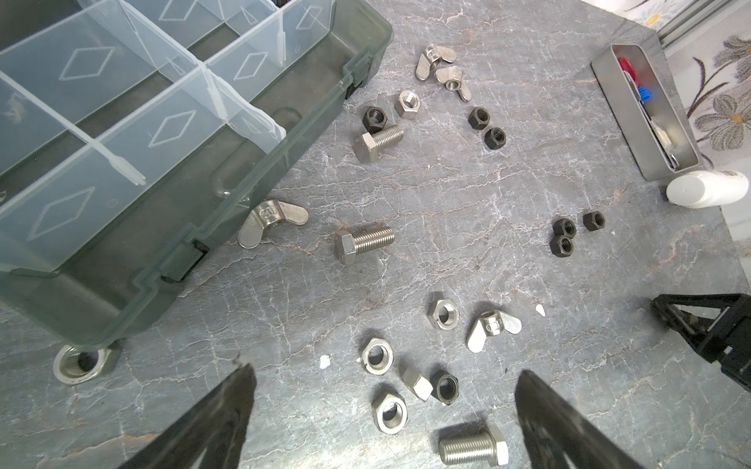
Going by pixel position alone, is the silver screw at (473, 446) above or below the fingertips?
below
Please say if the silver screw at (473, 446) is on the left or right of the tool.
right
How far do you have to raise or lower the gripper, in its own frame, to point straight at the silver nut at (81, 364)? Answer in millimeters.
51 mm down
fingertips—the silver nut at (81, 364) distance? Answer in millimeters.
196 mm
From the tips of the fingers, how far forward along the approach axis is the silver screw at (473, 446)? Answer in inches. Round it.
2 in
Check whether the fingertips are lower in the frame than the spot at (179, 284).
yes
